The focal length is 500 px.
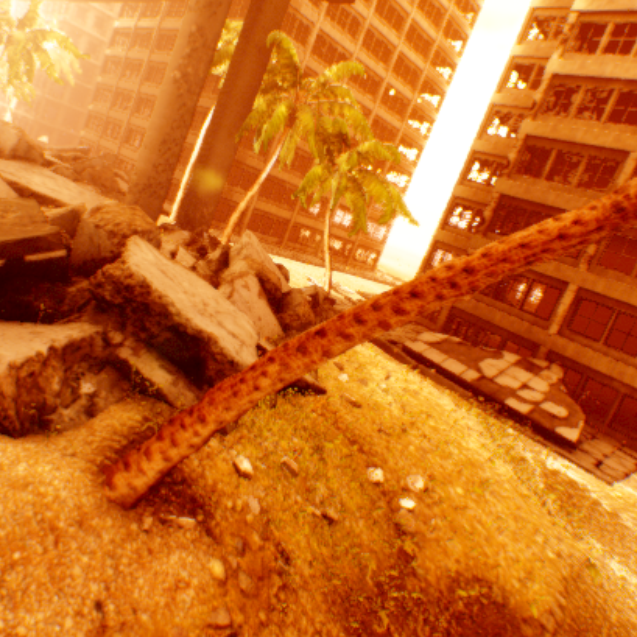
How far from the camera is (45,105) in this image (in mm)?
57129

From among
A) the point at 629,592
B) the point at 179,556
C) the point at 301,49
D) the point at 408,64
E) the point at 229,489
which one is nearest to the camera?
the point at 179,556

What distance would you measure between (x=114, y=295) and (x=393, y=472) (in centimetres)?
626

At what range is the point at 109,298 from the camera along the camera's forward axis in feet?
24.2

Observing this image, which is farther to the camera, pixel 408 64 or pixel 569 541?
pixel 408 64

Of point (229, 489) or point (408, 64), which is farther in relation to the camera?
point (408, 64)

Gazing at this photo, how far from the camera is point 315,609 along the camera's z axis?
21.9ft

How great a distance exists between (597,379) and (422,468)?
14.5 meters

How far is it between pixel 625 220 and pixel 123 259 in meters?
6.47

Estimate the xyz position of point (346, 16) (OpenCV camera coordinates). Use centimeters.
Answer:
(241, -2653, 4145)

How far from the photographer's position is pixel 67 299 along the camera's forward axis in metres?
8.29

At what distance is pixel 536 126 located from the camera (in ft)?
78.1

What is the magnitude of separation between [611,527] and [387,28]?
4168 centimetres

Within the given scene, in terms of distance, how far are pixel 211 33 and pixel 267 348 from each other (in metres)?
16.8

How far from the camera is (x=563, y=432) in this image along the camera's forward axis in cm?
1866

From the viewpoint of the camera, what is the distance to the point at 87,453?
5.75 m

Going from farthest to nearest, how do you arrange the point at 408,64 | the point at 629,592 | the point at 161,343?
the point at 408,64 > the point at 629,592 > the point at 161,343

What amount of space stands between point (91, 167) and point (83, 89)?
42.0m

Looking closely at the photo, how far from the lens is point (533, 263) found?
399 cm

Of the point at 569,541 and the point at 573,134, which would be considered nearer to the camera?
the point at 569,541

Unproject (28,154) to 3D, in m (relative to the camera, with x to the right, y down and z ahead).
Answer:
(-12.54, -7.09, 20.08)

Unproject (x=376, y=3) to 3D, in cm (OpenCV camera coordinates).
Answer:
(483, -2666, 4007)

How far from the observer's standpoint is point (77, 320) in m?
7.63
